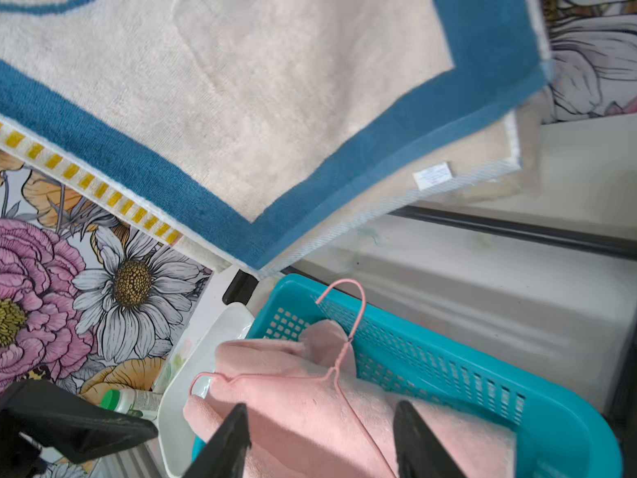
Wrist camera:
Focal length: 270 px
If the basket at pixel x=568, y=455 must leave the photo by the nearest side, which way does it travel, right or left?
Right
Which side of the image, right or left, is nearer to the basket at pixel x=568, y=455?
Right
